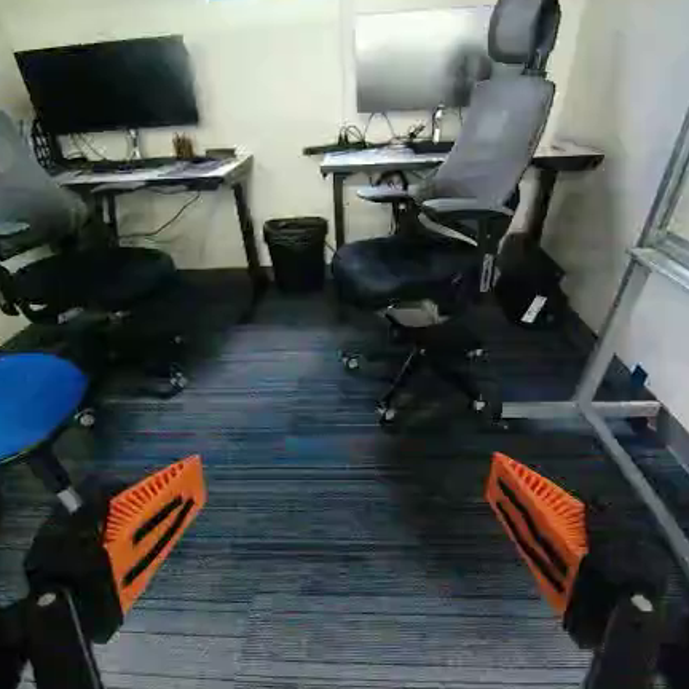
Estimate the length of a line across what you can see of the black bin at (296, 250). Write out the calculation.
Physical size ≈ 42.3 cm
Endpoints: (296, 219), (296, 292)
Size in pixels = 292 − 219 = 73 px
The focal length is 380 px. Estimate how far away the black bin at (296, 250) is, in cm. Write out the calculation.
Distance from the camera = focal length × physical size / size in pixels = 380 × 42.3 / 73 = 220.2 cm
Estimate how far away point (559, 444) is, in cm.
128.7
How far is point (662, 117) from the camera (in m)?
1.274
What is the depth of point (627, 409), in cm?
128.7
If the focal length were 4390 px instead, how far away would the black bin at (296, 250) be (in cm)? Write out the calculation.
Distance from the camera = focal length × physical size / size in pixels = 4390 × 42.3 / 73 = 2543.8 cm
